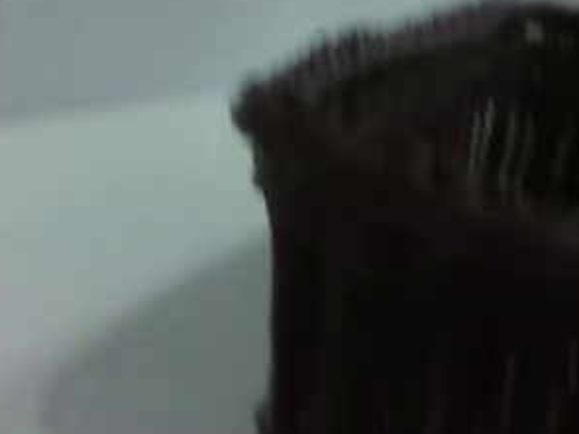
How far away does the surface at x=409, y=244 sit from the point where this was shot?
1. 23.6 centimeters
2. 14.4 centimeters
1
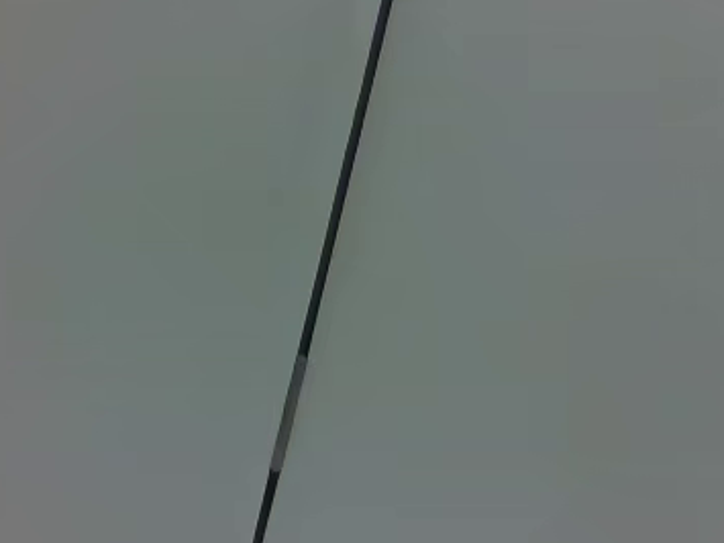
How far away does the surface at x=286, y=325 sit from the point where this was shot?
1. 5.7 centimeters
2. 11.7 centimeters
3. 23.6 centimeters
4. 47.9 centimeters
4
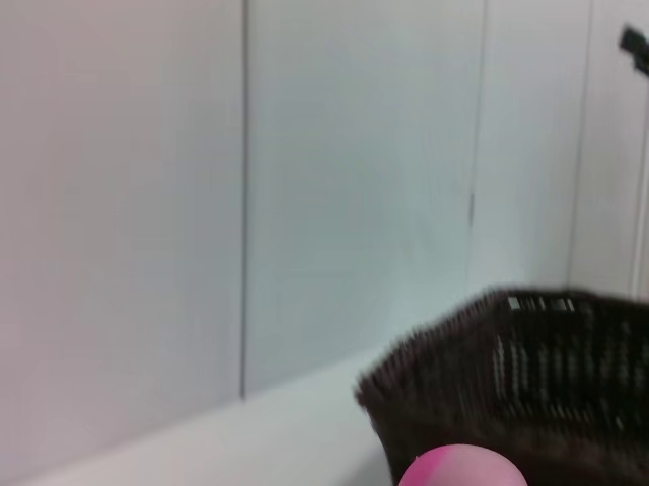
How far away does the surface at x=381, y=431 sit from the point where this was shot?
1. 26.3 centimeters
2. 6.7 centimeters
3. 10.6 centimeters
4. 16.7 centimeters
1
